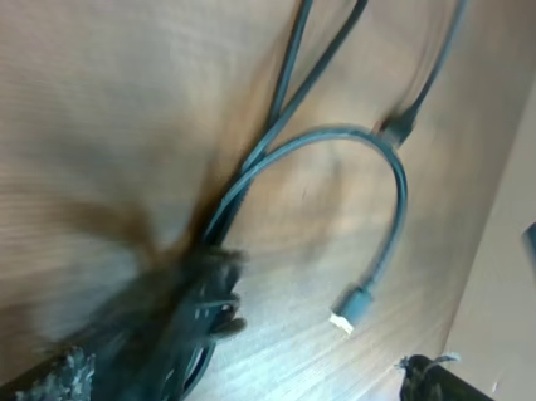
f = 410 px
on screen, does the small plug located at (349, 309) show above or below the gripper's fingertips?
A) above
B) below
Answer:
A
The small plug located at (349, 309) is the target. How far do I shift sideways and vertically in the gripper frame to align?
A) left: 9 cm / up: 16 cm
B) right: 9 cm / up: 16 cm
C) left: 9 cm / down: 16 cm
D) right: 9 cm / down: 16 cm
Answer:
D
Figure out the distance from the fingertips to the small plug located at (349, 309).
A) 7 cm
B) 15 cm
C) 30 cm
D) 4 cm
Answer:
C
